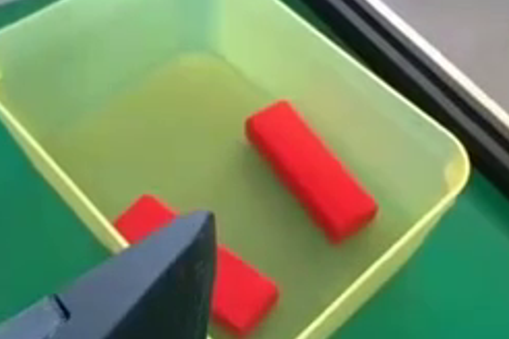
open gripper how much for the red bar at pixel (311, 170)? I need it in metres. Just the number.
0.025
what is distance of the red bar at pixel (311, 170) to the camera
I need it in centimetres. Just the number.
31.4
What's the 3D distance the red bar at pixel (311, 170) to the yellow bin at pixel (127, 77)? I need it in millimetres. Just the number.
112
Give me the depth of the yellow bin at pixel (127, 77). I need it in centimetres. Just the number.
34.8
